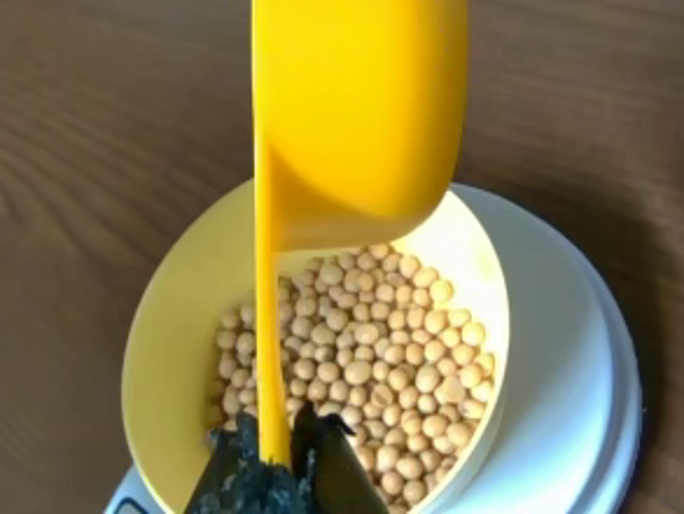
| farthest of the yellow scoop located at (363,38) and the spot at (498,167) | The spot at (498,167). |
